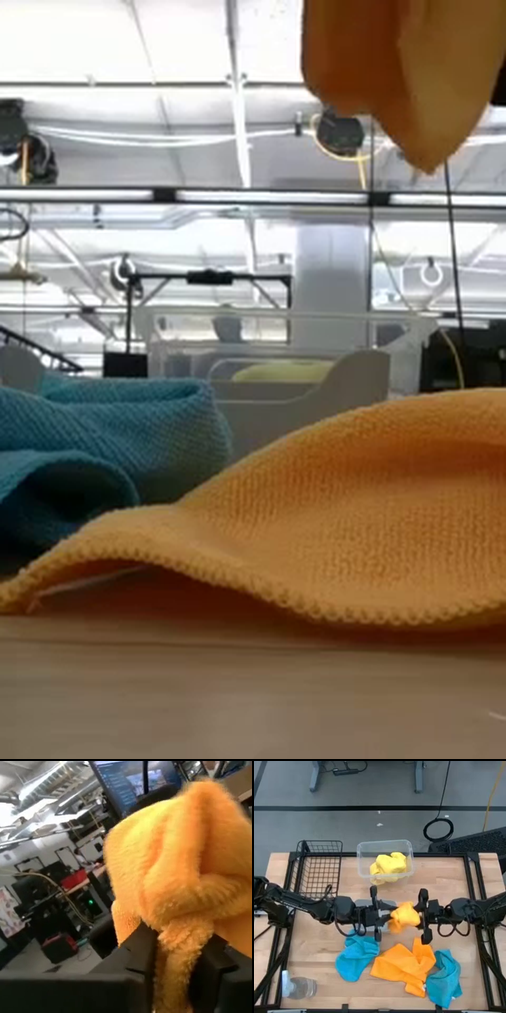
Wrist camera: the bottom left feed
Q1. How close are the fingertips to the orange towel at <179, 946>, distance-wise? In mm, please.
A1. About 30 millimetres.

